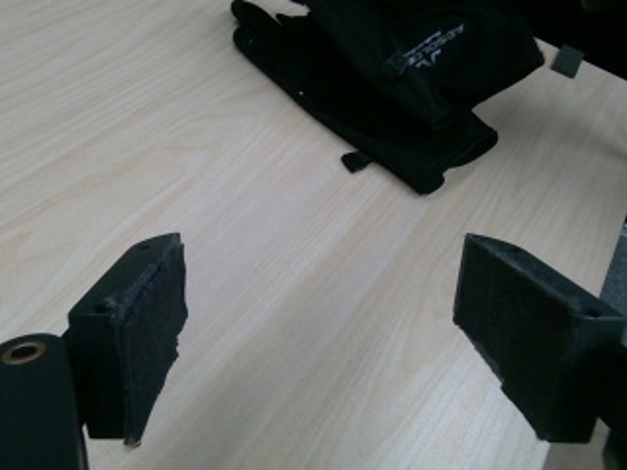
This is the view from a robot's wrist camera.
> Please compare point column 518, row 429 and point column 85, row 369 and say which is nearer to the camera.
Point column 85, row 369
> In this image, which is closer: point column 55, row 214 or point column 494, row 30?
Point column 55, row 214
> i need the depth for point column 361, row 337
8.2 in
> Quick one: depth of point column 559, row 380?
2.9 in
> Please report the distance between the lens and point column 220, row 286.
8.2 in
